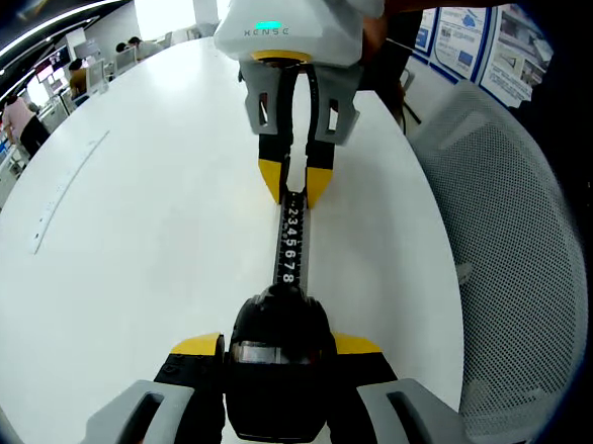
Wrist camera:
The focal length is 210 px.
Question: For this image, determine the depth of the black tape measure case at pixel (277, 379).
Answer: 2.4 inches

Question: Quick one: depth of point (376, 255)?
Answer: 7.3 inches

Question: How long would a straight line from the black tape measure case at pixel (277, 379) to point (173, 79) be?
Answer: 28.0 inches

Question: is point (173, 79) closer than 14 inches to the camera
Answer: nope

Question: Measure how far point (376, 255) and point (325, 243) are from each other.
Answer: 1.9 inches

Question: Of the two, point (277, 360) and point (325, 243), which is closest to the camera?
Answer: point (277, 360)

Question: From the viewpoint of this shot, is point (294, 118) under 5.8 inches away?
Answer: nope

